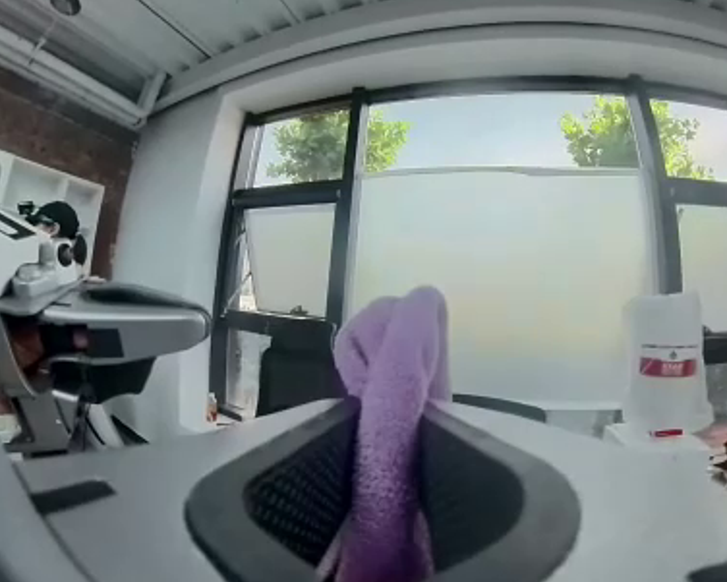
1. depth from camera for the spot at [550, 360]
About 4 ft
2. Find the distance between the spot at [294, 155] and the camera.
About 6 ft
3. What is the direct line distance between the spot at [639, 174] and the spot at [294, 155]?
About 7 ft
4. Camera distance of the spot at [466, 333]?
About 5 ft
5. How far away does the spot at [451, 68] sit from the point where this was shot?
About 5 ft
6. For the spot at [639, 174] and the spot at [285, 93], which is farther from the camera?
The spot at [285, 93]
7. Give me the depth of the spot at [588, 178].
About 4 ft
